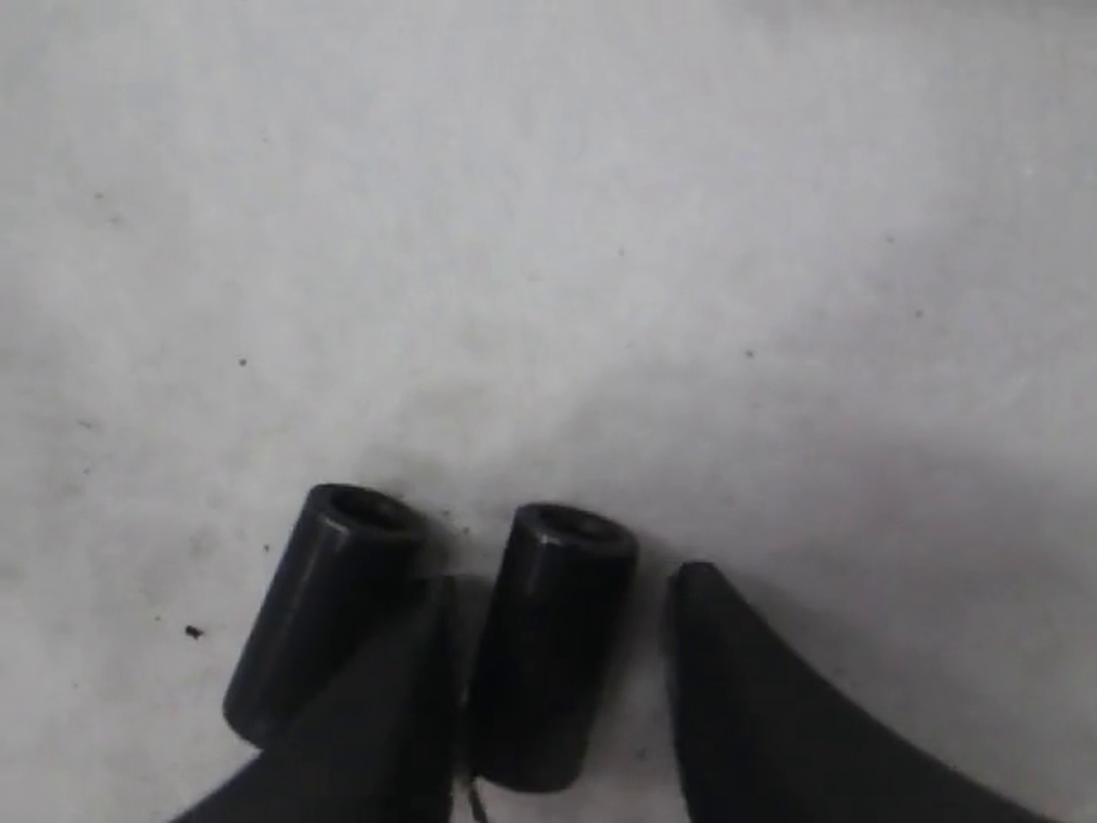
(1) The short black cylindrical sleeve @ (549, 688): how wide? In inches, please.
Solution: 0.7 in
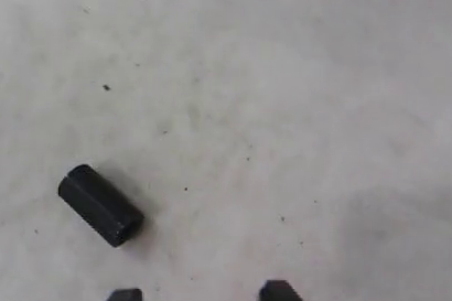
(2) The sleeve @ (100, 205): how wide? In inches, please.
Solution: 0.8 in
